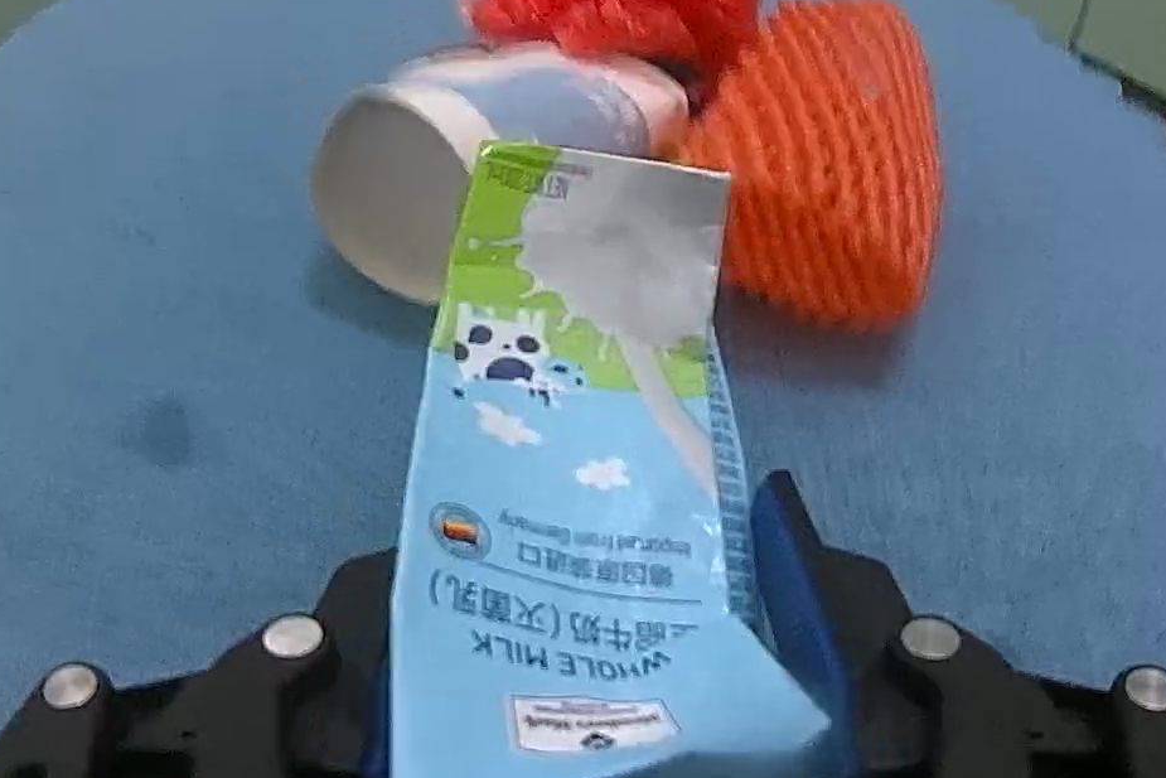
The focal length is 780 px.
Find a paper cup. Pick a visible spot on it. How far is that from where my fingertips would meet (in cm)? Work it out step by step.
Where the fingertips would meet: pixel (616, 509), depth ≈ 13.1 cm
Paper cup: pixel (390, 175), depth ≈ 15.9 cm
Ahead = object depth - fingertip depth = 15.9 - 13.1 = 2.8 cm
Right of the fingertips ≈ -4.8 cm
Down from the fingertips ≈ -6.3 cm
Straight-line distance = sqrt(ahead^2 + right^2 + down^2) = sqrt(2.8^2 + (-4.8)^2 + (-6.3)^2) = 8.4 cm
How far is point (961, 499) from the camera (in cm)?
14.3
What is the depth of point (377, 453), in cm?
14.5
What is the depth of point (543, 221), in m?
0.131
